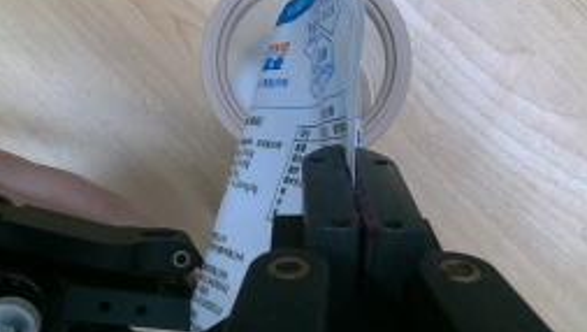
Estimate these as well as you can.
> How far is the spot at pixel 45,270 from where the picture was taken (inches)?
About 5.3in from the camera.
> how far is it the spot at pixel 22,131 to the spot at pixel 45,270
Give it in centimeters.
roughly 17.5cm
